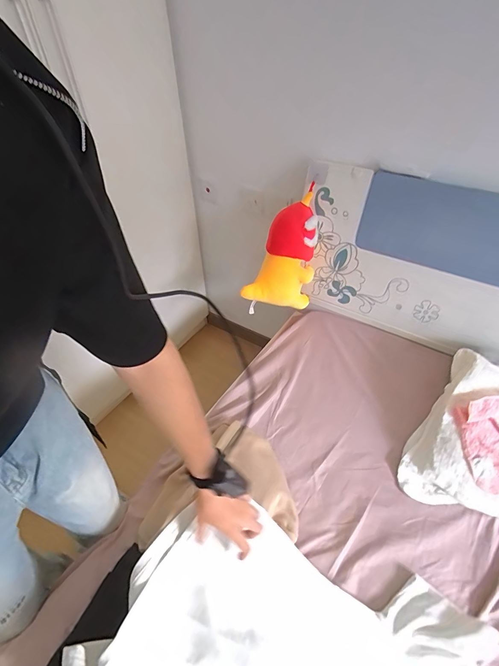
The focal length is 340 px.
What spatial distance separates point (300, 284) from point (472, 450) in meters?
0.621

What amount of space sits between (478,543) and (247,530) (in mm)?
503

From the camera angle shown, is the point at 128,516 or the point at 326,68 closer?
the point at 326,68

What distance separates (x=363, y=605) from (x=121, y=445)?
0.988 m

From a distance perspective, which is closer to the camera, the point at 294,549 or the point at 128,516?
the point at 294,549

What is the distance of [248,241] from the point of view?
1356 millimetres

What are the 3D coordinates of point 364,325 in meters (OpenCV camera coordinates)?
(0.379, -0.026, 1.118)

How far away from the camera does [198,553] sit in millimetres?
613

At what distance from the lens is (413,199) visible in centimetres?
97.3

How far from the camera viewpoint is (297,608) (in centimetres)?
59.4

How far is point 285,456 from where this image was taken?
84.7 cm

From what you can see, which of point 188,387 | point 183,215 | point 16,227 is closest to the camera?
point 16,227

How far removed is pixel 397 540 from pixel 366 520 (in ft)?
0.221

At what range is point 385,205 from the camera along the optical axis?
105.5 centimetres

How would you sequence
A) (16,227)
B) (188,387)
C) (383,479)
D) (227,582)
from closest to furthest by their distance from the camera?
1. (16,227)
2. (188,387)
3. (227,582)
4. (383,479)

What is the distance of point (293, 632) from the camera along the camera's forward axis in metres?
0.574

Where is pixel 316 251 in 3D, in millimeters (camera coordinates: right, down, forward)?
(214, -261, 1088)

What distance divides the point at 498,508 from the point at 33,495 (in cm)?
90.6

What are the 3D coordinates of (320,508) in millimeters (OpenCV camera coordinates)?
(158, 393, 760)

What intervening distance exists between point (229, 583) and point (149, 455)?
2.573 ft

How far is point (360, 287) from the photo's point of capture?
3.508ft

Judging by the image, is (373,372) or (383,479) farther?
(373,372)

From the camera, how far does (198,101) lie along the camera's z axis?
1.121 m
